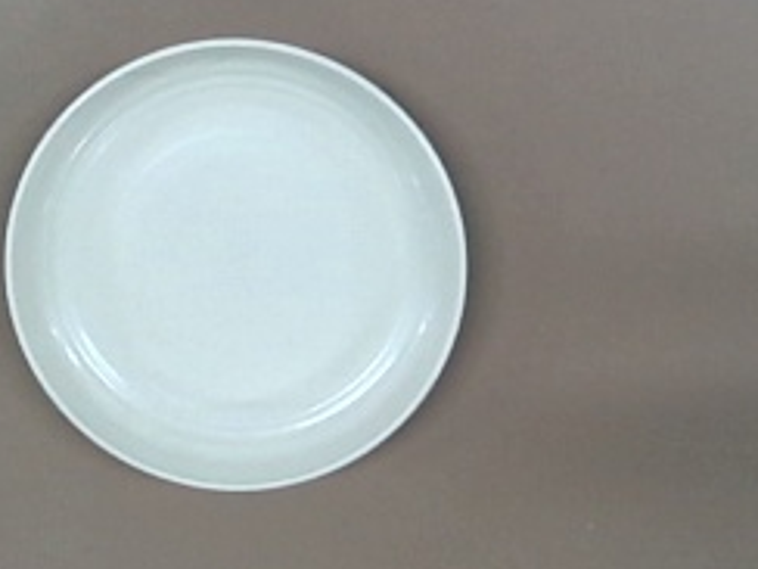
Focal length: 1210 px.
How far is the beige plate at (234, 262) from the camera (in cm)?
52.0
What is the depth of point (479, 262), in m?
0.543
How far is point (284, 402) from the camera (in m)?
0.547
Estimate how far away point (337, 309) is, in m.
0.542
